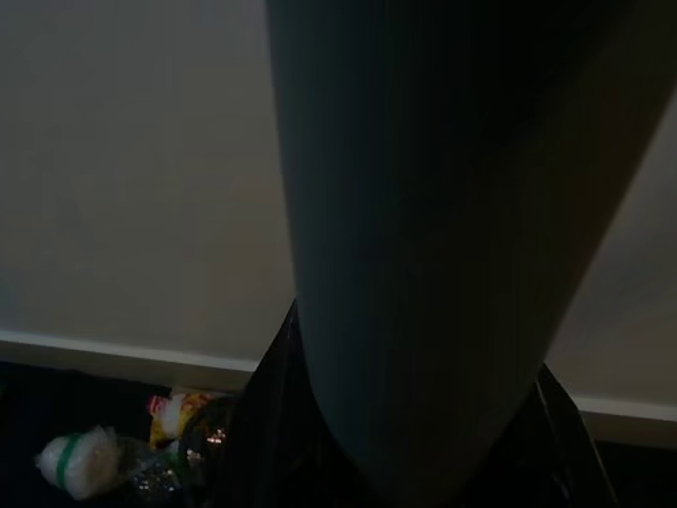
<question>What's the depth of the grey broom handle near (426, 186) in this frame? Reply in plain English.</question>
<answer>The grey broom handle near (426, 186) appears at a camera distance of 0.046 m.</answer>
<question>I need the actual distance from the grey broom handle near (426, 186) to the surface at (401, 471), not the on-screen one. Reply in plain English.</question>
<answer>The straight-line distance between the grey broom handle near (426, 186) and the surface at (401, 471) is 0.037 m.</answer>
<question>Estimate depth: the surface at (605, 176). Reply in plain English.</question>
<answer>The scene depth at the surface at (605, 176) is 0.047 m.</answer>
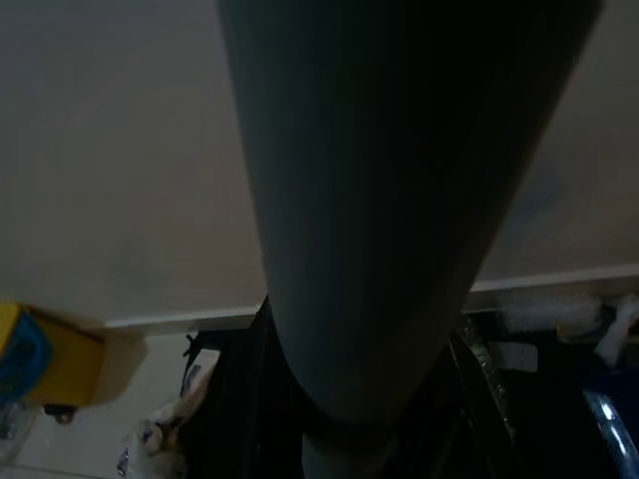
<question>What's the depth of the thick pale broom pole near (378, 221) in this frame? Reply in plain English.</question>
<answer>The thick pale broom pole near (378, 221) appears at a camera distance of 0.048 m.</answer>
<question>I need the actual distance from the surface at (442, 461) to the surface at (371, 39), not the on-screen one. Reply in plain English.</question>
<answer>The straight-line distance between the surface at (442, 461) and the surface at (371, 39) is 0.064 m.</answer>
<question>Estimate depth: the surface at (28, 300). Reply in plain English.</question>
<answer>The scene depth at the surface at (28, 300) is 0.899 m.</answer>
